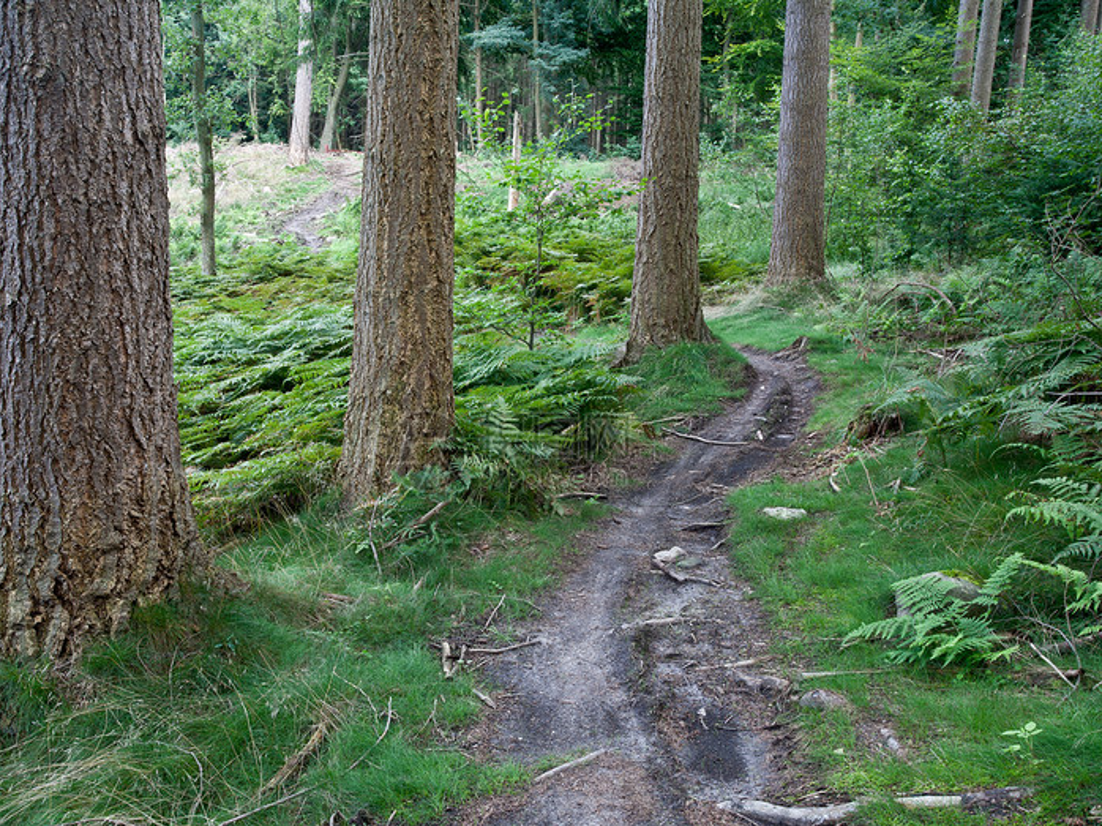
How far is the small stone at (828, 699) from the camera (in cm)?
354.7
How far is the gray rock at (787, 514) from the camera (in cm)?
575.0
